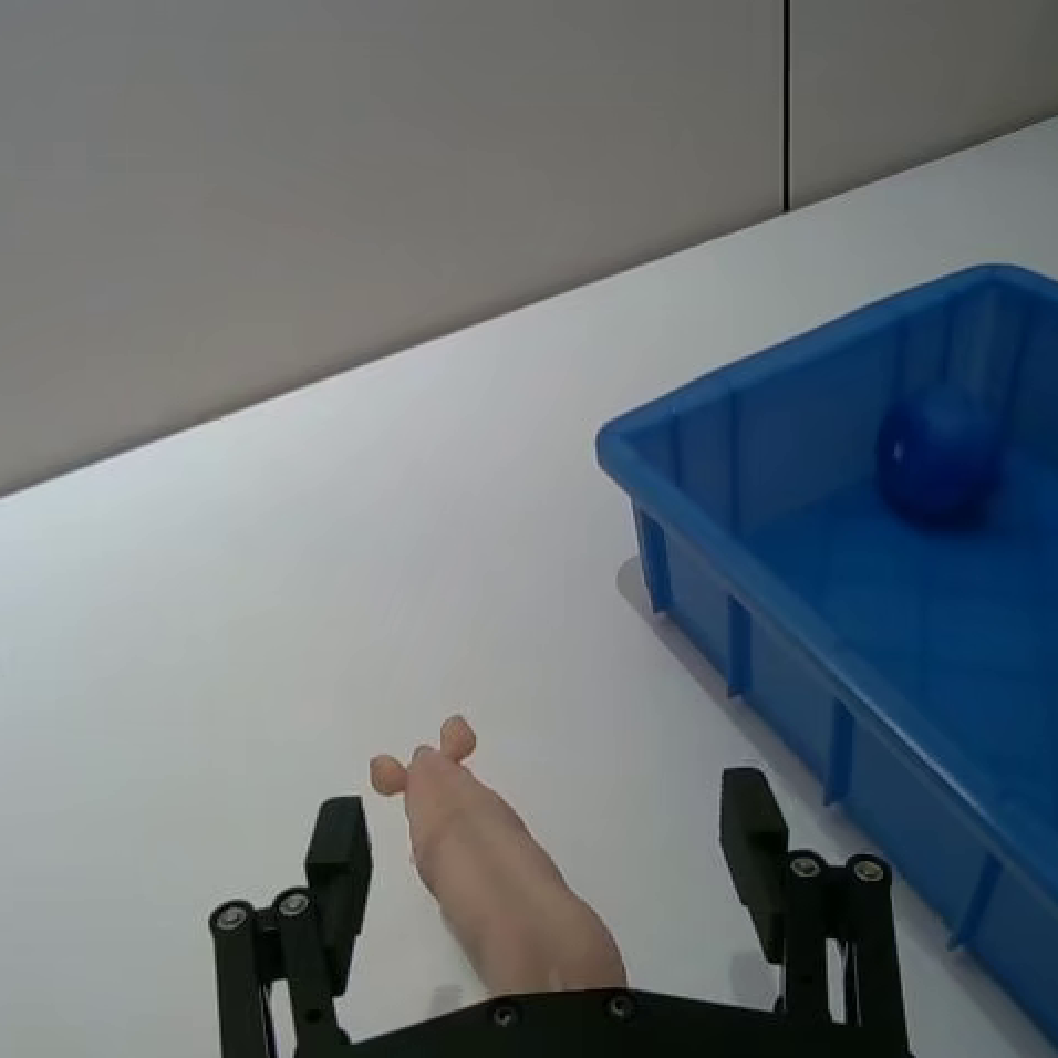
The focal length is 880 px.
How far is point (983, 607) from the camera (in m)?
0.28
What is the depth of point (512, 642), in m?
0.32
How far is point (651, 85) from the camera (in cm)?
48.6
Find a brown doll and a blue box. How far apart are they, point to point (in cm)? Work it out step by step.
Brown doll: at (527, 935), depth ≈ 18.0 cm
Blue box: at (966, 685), depth ≈ 26.2 cm
Difference across the image ≈ 13.8 cm
Depth difference = 26.2 - 18.0 = 8.2 cm
Distance = sqrt(difference across the image^2 + depth difference^2) = sqrt(13.8^2 + 8.2^2) = 16.1 cm
